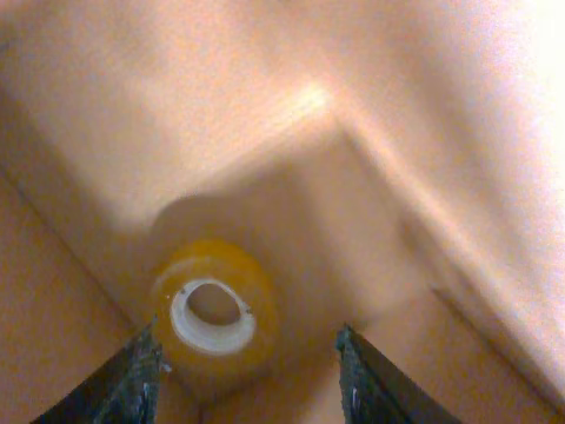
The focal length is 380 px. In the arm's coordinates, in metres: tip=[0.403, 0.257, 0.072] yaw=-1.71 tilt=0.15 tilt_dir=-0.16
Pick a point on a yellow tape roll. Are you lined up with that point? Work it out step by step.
Yellow tape roll: at (221, 351)
Spot straight below the gripper: (251, 243)
Offset right in the picture ≈ -0.013 m
Offset up in the picture ≈ -0.048 m
Picture right, in the arm's axes = (cos(yaw), sin(yaw)) = (cos(-1.71), sin(-1.71)) = (-0.139, -0.990)
Picture up, in the arm's axes = (-sin(yaw), cos(yaw)) = (0.990, -0.139)
Move = offset right * picture right + offset up * picture up = -0.013 * (-0.139, -0.990) + (-0.048) * (0.990, -0.139) = (-0.046, 0.020) m
Goal = tip + move = (0.403, 0.257) + (-0.046, 0.020) = (0.357, 0.277) m
Distance to move = sqrt((-0.046)^2 + 0.020^2) = 0.050 m
Lined up (within 0.02 m)? 0.050 >= 0.02, so no
